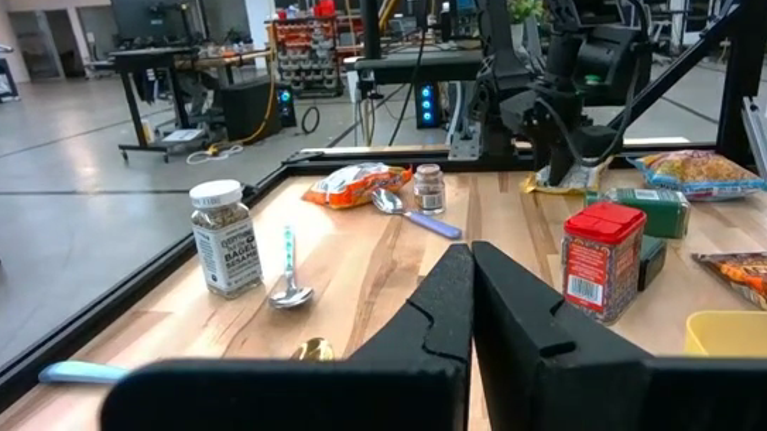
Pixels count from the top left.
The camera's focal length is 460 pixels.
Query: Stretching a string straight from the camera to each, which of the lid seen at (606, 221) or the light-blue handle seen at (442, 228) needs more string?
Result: the light-blue handle
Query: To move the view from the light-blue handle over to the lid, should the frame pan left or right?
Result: right
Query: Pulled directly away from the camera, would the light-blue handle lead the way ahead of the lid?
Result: yes
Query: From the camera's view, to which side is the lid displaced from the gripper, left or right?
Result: right
